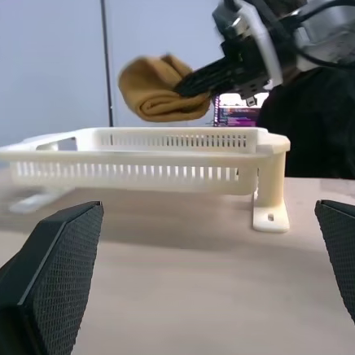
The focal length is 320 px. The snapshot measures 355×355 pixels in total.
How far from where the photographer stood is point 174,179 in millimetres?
348

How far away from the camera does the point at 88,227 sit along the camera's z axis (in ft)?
0.296

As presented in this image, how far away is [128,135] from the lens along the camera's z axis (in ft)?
1.938

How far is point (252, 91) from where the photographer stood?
1.112ft

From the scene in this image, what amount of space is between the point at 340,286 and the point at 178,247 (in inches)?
11.00

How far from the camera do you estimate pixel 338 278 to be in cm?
8.7

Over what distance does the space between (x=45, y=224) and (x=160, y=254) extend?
0.277 m

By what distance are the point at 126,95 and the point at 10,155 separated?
0.522 ft

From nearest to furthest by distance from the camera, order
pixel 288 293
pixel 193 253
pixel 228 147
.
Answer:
pixel 288 293 → pixel 193 253 → pixel 228 147

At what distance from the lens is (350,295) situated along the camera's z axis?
81mm

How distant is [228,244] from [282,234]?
0.068 m

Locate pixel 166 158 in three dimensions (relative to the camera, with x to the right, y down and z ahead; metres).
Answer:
(-0.011, -0.020, 0.334)

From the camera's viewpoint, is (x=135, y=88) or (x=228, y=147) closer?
(x=135, y=88)

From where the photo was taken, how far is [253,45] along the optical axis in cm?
30.3

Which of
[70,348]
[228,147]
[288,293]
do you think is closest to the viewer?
[70,348]

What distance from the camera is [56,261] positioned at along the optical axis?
0.067 meters

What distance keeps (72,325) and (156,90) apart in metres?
0.307

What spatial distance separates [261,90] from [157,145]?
0.901 feet

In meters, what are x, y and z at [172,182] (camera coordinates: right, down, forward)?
(-0.005, 0.006, 0.351)

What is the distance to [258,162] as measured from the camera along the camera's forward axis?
1.085 feet

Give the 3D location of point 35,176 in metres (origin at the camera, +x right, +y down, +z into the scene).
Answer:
(-0.173, -0.001, 0.391)

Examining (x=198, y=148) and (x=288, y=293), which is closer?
(x=288, y=293)

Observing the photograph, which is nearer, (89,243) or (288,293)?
(89,243)
